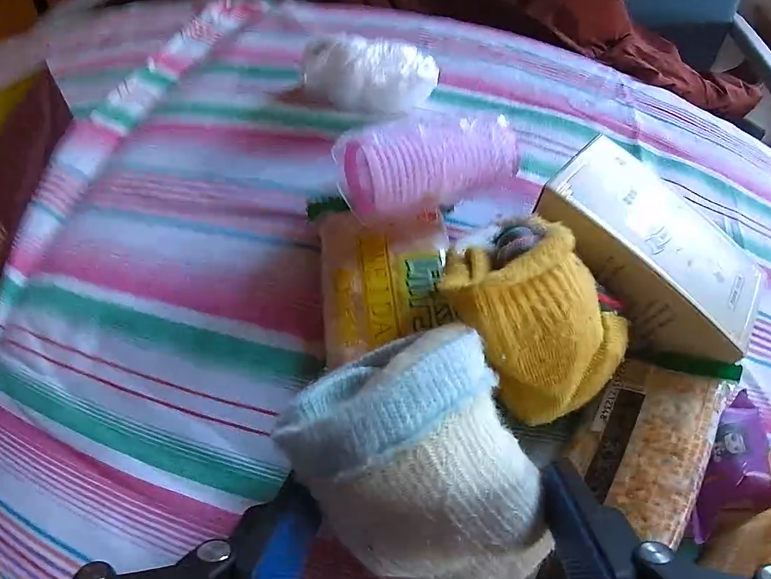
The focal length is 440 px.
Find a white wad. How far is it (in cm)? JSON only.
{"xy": [372, 70], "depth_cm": 19.1}
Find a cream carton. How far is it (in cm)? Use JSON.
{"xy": [658, 249], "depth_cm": 14.0}
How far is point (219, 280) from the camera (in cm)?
16.5
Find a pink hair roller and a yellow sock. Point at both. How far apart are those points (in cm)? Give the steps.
Pink hair roller: pixel (425, 163), depth ≈ 14.4 cm
Yellow sock: pixel (536, 320), depth ≈ 11.3 cm
Offset across the image ≈ 6.5 cm
Depth offset = 14.4 − 11.3 = 3.1 cm
Straight-line distance = √(offset across the image² + depth offset²) = √(6.5² + 3.1²) = 7.2 cm
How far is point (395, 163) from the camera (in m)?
0.140
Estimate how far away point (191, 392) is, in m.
0.145
